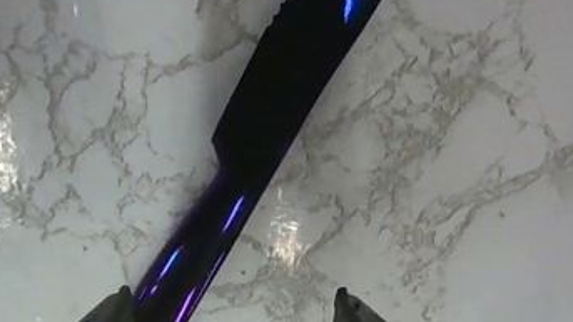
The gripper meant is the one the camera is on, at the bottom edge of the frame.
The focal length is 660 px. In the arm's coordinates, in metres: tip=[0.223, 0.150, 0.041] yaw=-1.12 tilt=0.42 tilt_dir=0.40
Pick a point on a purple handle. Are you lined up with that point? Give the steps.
Purple handle: at (174, 282)
Where the gripper would land: (230, 243)
Gap right in the picture ≈ -0.015 m
Gap up in the picture ≈ -0.013 m
Picture right, in the arm's axes = (cos(yaw), sin(yaw)) = (cos(-1.12), sin(-1.12)) = (0.436, -0.900)
Picture up, in the arm's axes = (-sin(yaw), cos(yaw)) = (0.900, 0.436)
Move = gap right × picture right + gap up × picture up = -0.015 × (0.436, -0.900) + (-0.013) × (0.900, 0.436) = (-0.018, 0.008) m
Target = tip + move = (0.223, 0.150) + (-0.018, 0.008) = (0.205, 0.158) m
Distance to move = √((-0.018)² + 0.008²) = 0.01970 m
Lined up (within 0.02 m)? 0.01970 < 0.02, so yes
